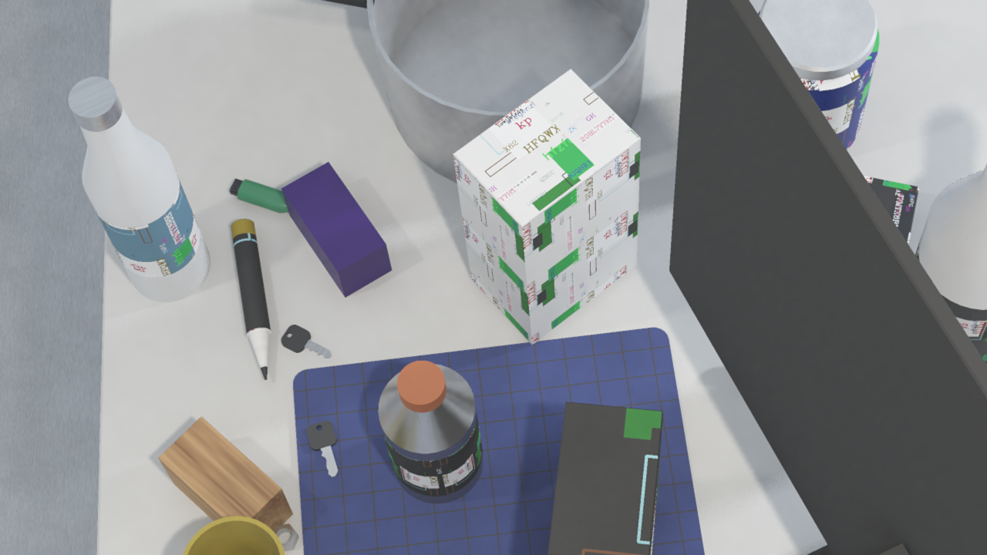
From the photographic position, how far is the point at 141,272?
131.2 centimetres

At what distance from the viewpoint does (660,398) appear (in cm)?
129.5

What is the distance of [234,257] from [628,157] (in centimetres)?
33.2

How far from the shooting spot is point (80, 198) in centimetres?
226.3

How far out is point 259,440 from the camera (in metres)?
1.300

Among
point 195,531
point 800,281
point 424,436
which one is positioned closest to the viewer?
point 800,281

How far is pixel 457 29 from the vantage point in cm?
144.0

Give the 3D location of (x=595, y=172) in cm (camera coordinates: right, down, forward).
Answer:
(6.4, -6.6, 117.5)

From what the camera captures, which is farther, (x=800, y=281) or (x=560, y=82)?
(x=560, y=82)

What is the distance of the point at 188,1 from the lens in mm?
1471

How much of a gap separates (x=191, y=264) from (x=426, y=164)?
19.2 centimetres

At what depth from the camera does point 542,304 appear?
1275 millimetres

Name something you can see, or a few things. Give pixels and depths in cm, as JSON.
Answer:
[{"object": "nut", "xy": [287, 529], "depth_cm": 126.3}, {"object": "bottle", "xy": [432, 432], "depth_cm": 117.8}]

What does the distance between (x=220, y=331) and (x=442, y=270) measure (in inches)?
6.49

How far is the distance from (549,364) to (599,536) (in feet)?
0.803

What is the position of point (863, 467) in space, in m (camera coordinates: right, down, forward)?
(0.191, 0.098, 0.964)

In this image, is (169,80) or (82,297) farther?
(82,297)

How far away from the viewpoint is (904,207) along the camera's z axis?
1.323 metres
